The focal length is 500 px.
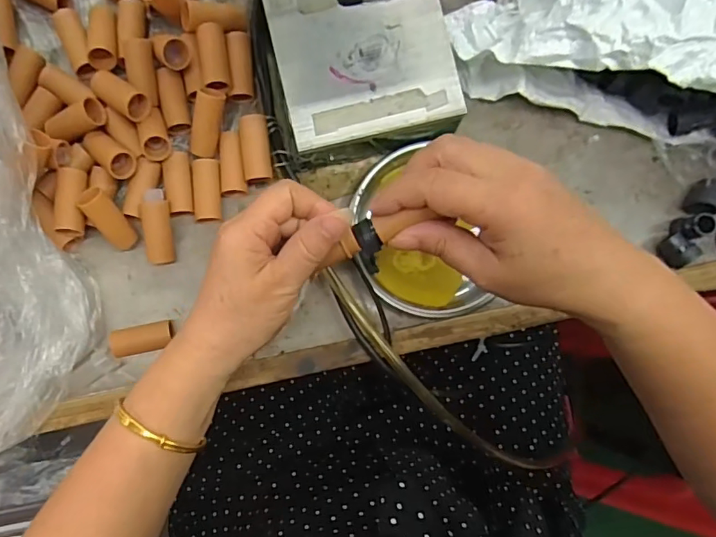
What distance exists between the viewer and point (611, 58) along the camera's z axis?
14.39 inches

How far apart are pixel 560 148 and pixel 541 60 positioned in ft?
0.277

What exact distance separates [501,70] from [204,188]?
24.7cm

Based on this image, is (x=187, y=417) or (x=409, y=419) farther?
(x=409, y=419)

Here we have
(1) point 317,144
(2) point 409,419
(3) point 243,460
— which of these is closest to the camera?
(1) point 317,144

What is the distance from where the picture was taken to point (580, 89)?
43.5cm

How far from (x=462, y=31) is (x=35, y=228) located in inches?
13.74

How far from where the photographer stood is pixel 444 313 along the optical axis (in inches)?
15.24

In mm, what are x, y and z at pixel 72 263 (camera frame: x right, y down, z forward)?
(-217, -4, 357)

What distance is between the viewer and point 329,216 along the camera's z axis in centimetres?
26.1

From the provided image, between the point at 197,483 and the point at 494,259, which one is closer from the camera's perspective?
the point at 494,259

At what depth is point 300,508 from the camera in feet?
1.172

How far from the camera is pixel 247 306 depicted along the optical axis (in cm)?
26.4

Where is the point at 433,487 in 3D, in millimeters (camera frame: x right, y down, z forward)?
(53, 161, 363)

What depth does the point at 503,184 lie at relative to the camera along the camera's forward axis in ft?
0.838

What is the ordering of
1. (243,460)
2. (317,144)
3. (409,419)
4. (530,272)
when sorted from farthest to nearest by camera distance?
(409,419) > (243,460) > (317,144) > (530,272)

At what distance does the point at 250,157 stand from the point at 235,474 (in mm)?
272

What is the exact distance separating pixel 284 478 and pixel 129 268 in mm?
221

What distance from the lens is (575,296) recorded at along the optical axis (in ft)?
0.870

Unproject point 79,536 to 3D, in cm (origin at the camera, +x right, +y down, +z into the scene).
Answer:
(-14.9, 14.4, 24.0)

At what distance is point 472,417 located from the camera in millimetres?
463

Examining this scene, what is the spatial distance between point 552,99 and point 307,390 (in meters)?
0.320
